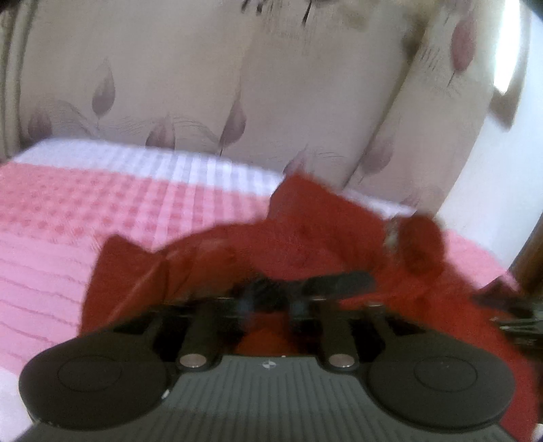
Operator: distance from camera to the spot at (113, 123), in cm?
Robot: About 36.6 centimeters
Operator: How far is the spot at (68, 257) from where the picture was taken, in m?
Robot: About 0.169 meters
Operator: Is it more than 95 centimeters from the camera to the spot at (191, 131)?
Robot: No
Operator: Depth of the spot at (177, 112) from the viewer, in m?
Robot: About 0.371 meters
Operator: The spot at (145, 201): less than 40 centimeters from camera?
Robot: Yes
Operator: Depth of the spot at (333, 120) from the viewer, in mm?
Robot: About 380 millimeters
